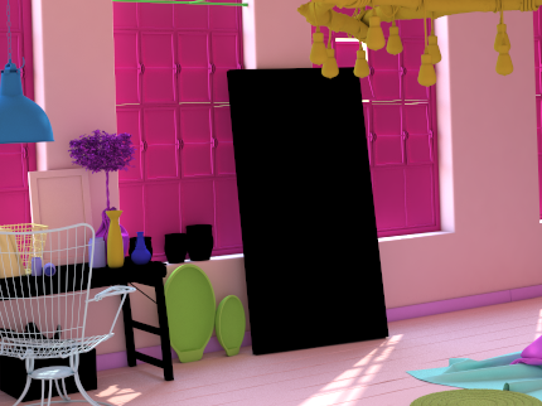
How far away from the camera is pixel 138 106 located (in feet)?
28.4

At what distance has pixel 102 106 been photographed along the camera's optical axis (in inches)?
326

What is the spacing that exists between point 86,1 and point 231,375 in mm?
2888

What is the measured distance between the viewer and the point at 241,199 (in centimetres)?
872

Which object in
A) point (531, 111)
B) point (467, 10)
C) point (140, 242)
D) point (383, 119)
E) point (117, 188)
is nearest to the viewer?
point (467, 10)

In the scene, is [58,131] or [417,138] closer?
[58,131]

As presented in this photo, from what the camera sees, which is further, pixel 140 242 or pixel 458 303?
pixel 458 303

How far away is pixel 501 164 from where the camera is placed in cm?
1042

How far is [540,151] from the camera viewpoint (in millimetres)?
10988

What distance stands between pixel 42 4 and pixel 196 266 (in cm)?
223

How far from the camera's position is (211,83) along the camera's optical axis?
898 centimetres

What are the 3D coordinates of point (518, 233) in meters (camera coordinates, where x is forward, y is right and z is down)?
(10.57, 2.36, 0.29)

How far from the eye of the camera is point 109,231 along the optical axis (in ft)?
25.4

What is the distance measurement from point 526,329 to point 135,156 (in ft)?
11.3

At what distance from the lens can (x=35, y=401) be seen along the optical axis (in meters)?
7.51

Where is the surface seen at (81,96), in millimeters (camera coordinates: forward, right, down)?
(8184, -1378, -779)

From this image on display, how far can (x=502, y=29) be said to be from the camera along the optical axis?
6.24 m

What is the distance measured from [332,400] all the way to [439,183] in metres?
3.62

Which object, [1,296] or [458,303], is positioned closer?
[1,296]

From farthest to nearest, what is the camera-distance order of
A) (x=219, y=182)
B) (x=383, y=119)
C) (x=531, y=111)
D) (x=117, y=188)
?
(x=531, y=111), (x=383, y=119), (x=219, y=182), (x=117, y=188)

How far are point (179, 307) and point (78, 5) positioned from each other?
2.39 m

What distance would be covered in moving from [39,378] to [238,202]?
2414mm

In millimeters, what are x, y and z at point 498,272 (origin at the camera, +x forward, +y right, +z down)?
(10453, 2133, 653)
